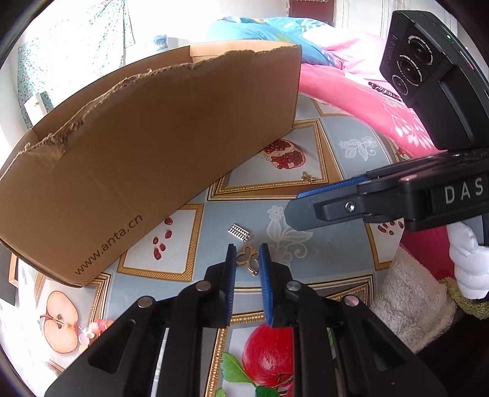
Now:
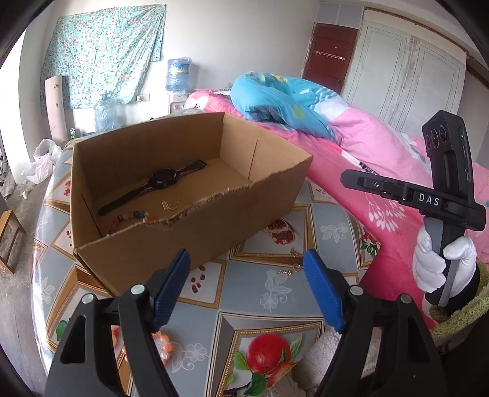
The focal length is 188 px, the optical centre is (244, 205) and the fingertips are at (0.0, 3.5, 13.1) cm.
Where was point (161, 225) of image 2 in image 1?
[47, 148]
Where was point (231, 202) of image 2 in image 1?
[165, 95]
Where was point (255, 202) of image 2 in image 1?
[221, 101]
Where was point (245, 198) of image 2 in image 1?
[192, 90]
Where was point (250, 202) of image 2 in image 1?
[209, 101]
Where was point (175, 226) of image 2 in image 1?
[70, 146]
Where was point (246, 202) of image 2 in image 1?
[199, 99]
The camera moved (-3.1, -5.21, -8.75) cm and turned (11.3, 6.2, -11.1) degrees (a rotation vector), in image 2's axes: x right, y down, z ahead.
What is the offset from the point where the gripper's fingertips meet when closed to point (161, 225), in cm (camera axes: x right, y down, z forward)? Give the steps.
Match in image 1: (47, 148)
Lens distortion: too large to triangulate
Depth ≈ 13.2 cm
Right of the camera ≈ -6.3 cm
Down from the camera ≈ 1.5 cm
From the fingertips = (right, down, depth) - fingertips = (-6.3, 1.5, 13.2) - (0.0, 3.5, 13.1) = (-6.3, -2.0, 0.1) cm
Between the fingers? no
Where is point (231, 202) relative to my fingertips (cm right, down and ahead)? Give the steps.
Match in image 1: (165, 95)
Lens distortion: too large to triangulate
Depth ≈ 18.1 cm
Right of the camera = (x - centre x) × depth / focal length = (231 - 244) × 18.1 / 188 = -1.3 cm
Down from the camera = (y - centre y) × depth / focal length = (202 - 205) × 18.1 / 188 = -0.3 cm
From the fingertips = (right, down, depth) - fingertips = (-1.3, -0.3, 18.1) - (0.0, 3.5, 13.1) = (-1.3, -3.8, 5.0) cm
Between the fingers? no
